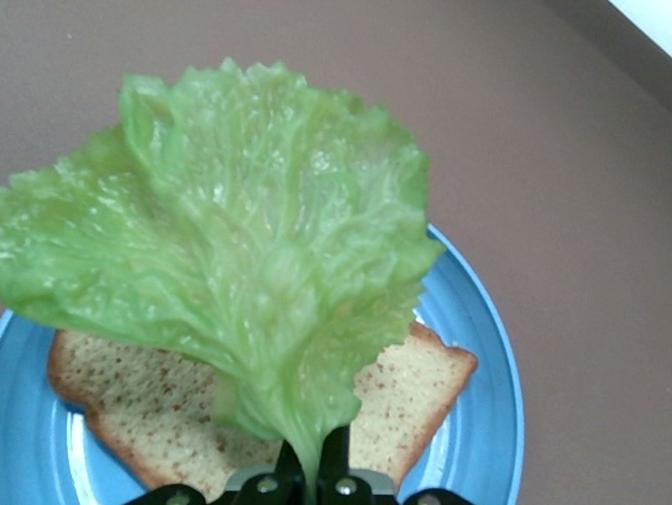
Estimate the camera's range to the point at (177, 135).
The camera is 13.5cm from the point at (177, 135).
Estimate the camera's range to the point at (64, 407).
The camera is 17.9cm from the point at (64, 407).
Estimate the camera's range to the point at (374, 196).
The camera is 14.1cm from the point at (374, 196).
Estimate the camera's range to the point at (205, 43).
The camera is 27.4cm from the point at (205, 43).
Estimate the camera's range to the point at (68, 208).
The camera is 13.2cm from the point at (68, 208).
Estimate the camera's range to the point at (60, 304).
The camera is 13.2cm from the point at (60, 304).
